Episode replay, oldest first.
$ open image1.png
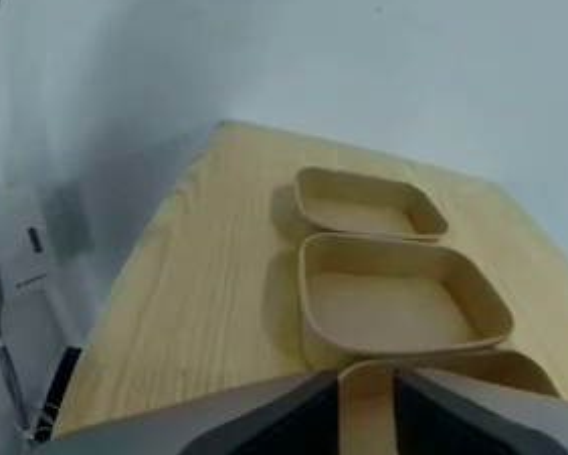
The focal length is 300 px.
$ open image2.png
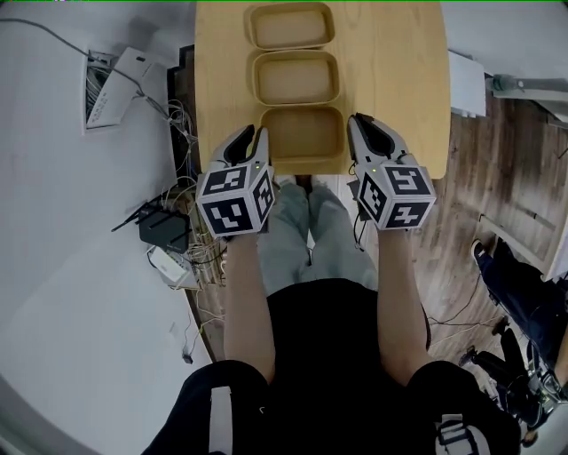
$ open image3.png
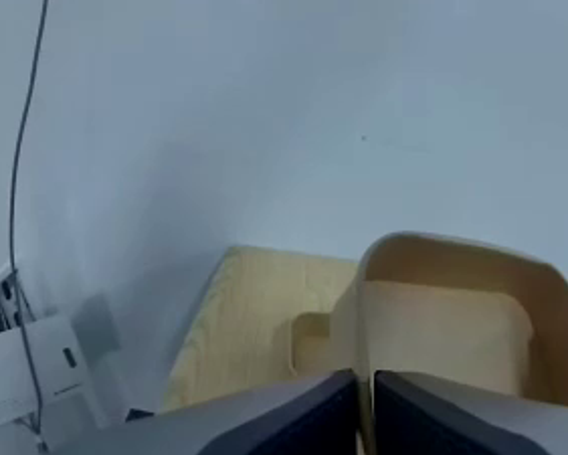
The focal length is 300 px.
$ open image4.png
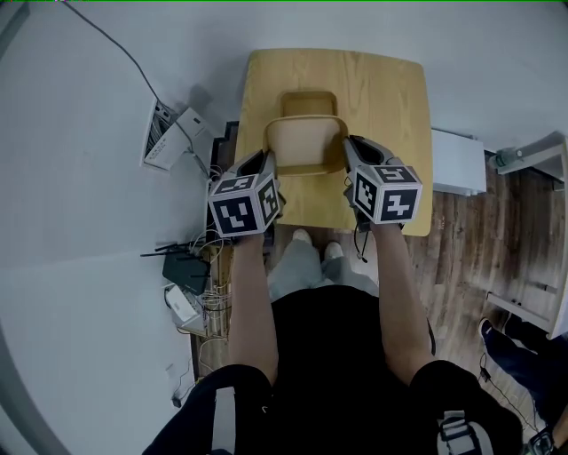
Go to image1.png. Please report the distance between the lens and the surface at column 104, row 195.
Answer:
About 63.6 centimeters.
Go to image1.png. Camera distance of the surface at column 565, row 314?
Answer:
About 26.5 centimeters.
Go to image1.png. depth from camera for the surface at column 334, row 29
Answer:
About 43.1 centimeters.
